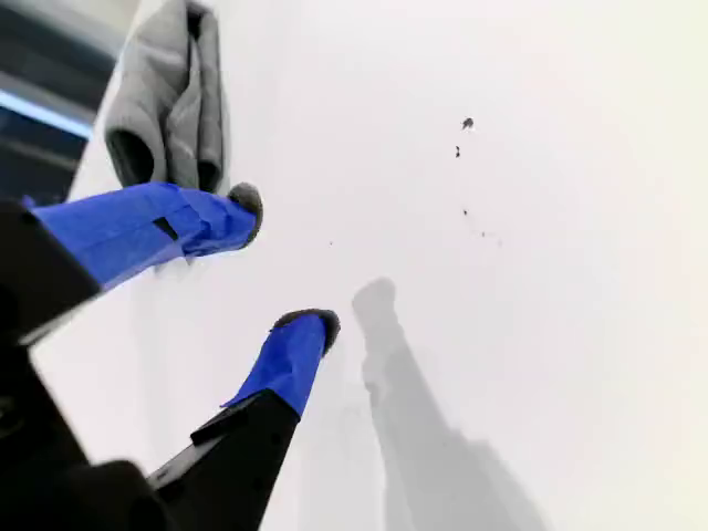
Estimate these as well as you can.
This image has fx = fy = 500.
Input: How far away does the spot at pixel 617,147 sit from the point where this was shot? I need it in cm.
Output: About 10.1 centimetres
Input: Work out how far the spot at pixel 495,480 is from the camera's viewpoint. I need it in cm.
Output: About 10.5 centimetres
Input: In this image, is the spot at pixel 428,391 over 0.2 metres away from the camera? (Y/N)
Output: N
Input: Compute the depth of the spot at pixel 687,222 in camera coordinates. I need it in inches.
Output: About 3.5 inches
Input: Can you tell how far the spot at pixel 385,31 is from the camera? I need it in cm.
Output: About 16.7 centimetres
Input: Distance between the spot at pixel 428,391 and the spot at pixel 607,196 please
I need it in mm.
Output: About 59 millimetres
